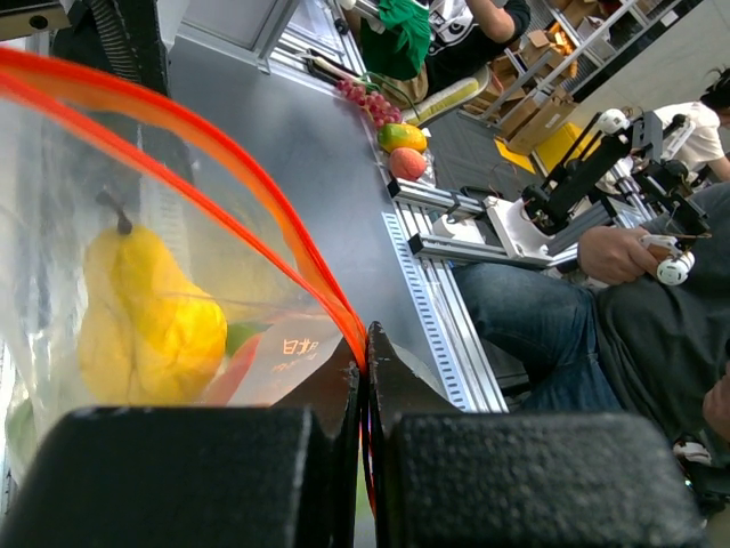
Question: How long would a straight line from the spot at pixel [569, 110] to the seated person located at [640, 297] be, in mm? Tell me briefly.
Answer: 3878 mm or so.

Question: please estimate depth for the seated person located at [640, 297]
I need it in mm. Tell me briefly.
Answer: Maybe 916 mm.

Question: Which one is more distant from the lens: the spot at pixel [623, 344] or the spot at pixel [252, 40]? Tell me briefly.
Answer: The spot at pixel [623, 344] is more distant.

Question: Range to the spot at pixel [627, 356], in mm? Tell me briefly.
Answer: The camera is 913 mm from the spot at pixel [627, 356].

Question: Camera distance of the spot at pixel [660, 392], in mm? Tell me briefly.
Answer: That's 879 mm.

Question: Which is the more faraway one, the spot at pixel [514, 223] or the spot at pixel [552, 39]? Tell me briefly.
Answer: I think the spot at pixel [552, 39].

